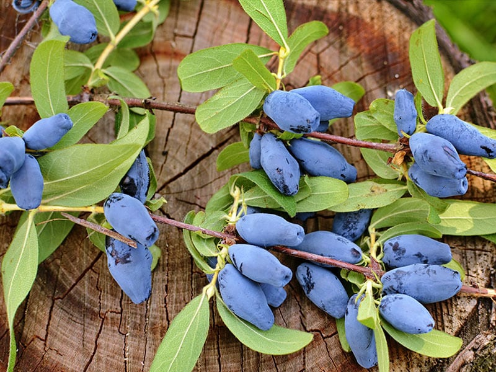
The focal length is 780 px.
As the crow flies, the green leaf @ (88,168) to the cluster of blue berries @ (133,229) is 2.0 cm.
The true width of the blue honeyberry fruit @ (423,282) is 1.1 cm.
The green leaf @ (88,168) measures 1.6 cm across.
